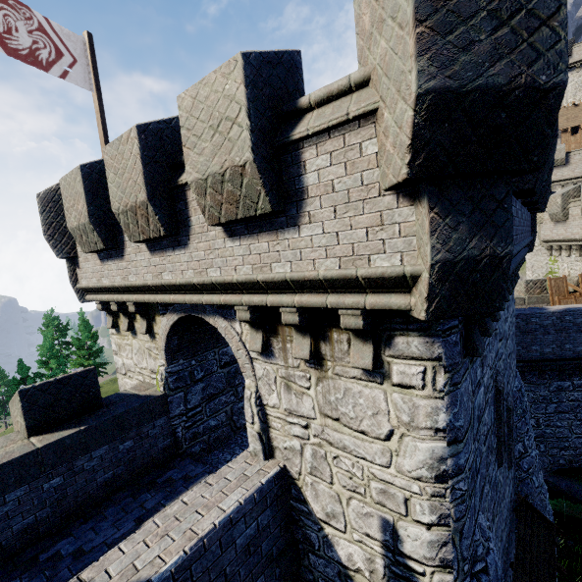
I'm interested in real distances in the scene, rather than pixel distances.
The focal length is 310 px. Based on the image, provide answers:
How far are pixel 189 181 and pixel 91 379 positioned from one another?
5272 millimetres

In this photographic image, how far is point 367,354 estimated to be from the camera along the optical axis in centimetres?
407

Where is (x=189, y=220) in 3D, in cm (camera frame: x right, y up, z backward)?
(-175, 122, -547)

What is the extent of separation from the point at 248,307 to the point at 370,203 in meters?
2.60

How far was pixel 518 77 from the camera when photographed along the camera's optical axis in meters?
2.50

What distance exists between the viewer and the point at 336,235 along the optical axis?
3713mm

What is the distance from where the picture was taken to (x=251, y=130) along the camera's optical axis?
145 inches

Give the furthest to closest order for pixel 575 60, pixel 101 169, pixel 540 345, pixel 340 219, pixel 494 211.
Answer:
pixel 575 60
pixel 540 345
pixel 101 169
pixel 340 219
pixel 494 211

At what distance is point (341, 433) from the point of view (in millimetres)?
4726

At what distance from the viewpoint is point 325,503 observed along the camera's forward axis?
5159 mm

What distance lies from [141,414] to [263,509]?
3.72 m

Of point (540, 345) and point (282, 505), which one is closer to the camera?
point (282, 505)

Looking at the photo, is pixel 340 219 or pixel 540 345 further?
pixel 540 345

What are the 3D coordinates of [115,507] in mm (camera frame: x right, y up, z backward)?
(-3542, -4376, -6435)

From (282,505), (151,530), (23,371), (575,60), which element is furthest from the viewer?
(575,60)

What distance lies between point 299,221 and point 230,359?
20.5 feet

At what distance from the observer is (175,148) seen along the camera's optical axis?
5.65 metres

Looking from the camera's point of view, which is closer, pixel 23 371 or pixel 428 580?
pixel 428 580

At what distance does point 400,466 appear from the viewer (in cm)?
418

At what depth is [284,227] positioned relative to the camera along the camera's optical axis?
4189 millimetres

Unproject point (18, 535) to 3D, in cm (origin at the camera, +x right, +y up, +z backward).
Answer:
(-477, -427, -562)

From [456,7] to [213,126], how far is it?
2.79m

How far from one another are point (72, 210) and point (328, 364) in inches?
271
